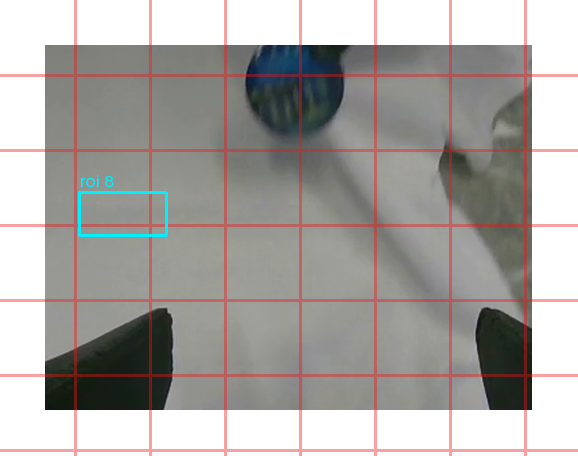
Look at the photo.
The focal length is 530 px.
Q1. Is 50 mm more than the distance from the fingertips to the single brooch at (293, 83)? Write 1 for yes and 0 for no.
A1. 0

